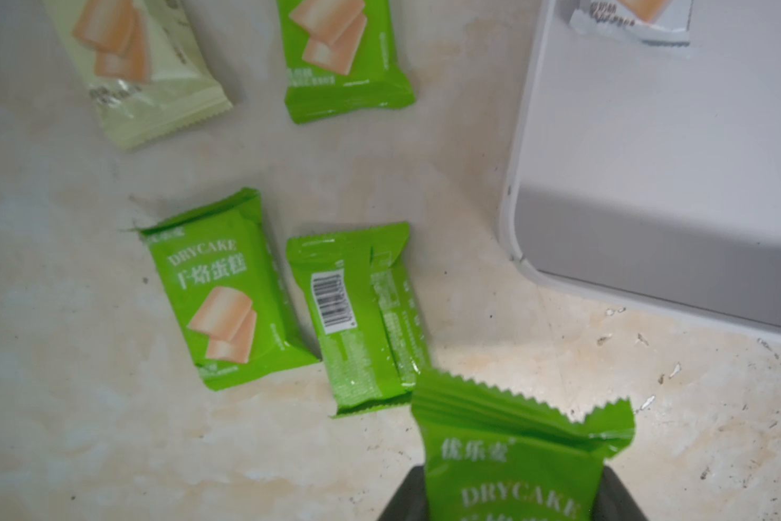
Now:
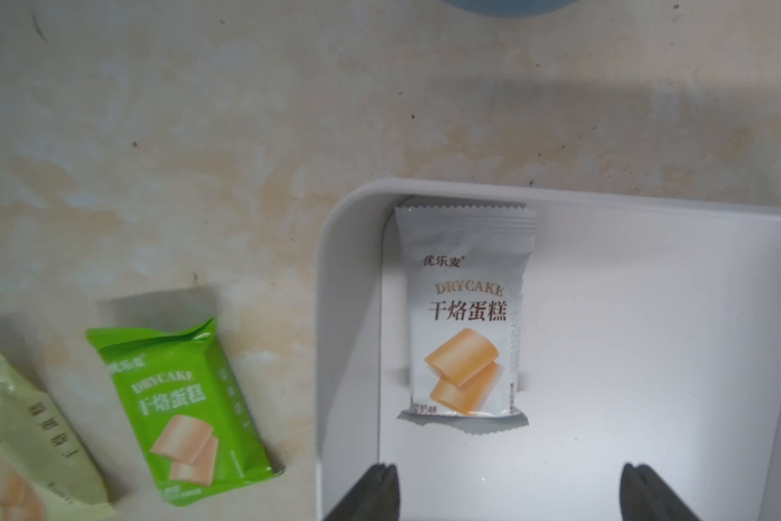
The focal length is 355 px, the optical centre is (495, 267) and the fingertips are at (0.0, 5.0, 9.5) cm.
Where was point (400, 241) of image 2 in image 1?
out of view
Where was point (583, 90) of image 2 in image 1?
out of view
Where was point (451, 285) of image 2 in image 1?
out of view
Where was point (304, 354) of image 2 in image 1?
out of view
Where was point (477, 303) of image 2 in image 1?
out of view
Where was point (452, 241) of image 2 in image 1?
out of view
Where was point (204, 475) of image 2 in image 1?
[342, 61]
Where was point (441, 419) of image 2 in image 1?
[617, 23]
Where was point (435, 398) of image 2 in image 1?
out of view
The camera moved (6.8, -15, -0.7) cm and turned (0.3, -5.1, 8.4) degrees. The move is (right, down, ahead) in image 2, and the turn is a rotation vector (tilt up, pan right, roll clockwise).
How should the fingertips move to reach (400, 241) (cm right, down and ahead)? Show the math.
Same point in image 1: out of view, so can't triangulate
Depth: about 14.0 cm
Right of the camera = (x - centre x) * depth / focal length = (400 - 495) * 14.0 / 355 = -3.7 cm
Down from the camera = (y - centre y) * depth / focal length = (241 - 267) * 14.0 / 355 = -1.0 cm
Offset = (right, down, depth) - fingertips = (-3.7, -1.0, 14.0) - (0.0, 5.0, 9.5) = (-3.7, -6.0, 4.5) cm
Between the fingers? no
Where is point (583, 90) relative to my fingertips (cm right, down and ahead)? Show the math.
Same point in image 1: out of view, so can't triangulate
Depth: about 13.8 cm
Right of the camera: about 3.4 cm
Down from the camera: about -6.5 cm
Offset = (right, down, depth) - fingertips = (3.4, -6.5, 13.8) - (0.0, 5.0, 9.5) = (3.4, -11.5, 4.3) cm
Between the fingers? no
